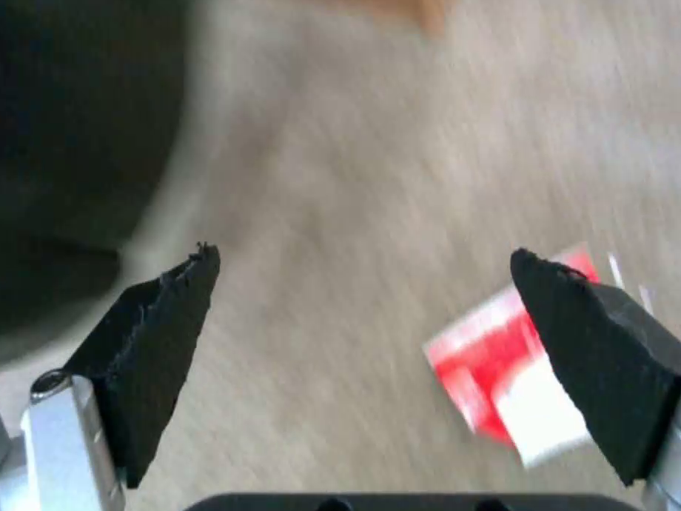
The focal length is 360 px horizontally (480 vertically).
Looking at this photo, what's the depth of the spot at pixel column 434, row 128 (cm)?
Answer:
About 46.1cm from the camera.
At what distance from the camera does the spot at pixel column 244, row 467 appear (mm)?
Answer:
That's 404mm.
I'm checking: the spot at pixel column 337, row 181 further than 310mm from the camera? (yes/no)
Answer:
yes
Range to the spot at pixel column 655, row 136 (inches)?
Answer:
The depth is 15.2in.
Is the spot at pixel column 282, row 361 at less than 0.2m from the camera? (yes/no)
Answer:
no
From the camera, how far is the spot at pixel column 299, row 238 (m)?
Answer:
Around 0.466m.
